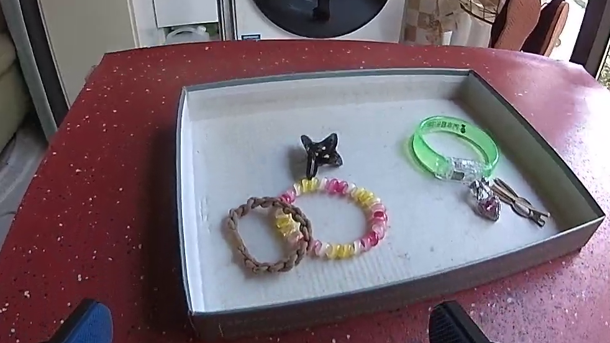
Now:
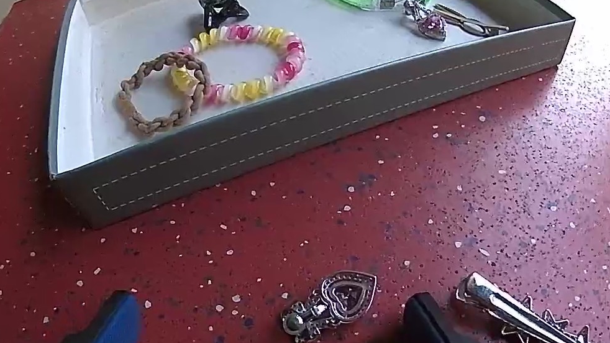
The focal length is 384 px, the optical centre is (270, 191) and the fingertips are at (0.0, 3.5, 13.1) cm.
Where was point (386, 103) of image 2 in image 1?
[440, 285]
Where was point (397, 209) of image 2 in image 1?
out of view
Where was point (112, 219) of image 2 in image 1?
[218, 339]
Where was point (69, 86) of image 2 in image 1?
[185, 201]
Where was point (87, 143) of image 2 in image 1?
[196, 264]
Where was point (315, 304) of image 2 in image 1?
out of view
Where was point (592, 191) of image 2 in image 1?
out of view
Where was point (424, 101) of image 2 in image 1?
[469, 284]
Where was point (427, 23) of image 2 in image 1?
[485, 204]
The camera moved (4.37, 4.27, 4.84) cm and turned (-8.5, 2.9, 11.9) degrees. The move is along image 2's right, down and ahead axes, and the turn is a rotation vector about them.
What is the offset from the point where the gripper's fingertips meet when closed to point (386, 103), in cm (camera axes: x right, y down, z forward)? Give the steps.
Same point in image 1: (440, 285)
Lens distortion: too large to triangulate
Depth by eye ≈ 15.9 cm
Right of the camera ≈ 5.1 cm
Down from the camera ≈ -3.9 cm
From the fingertips = (right, down, depth) - fingertips = (5.1, -3.9, 15.9) - (0.0, 3.5, 13.1) = (5.1, -7.4, 2.8) cm
Between the fingers? no
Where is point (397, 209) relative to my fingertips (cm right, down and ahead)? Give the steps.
Same point in image 1: out of view, so can't triangulate
Depth by eye ≈ 14.5 cm
Right of the camera ≈ 5.0 cm
Down from the camera ≈ 0.7 cm
From the fingertips = (right, down, depth) - fingertips = (5.0, 0.7, 14.5) - (0.0, 3.5, 13.1) = (5.0, -2.8, 1.4) cm
Between the fingers? no
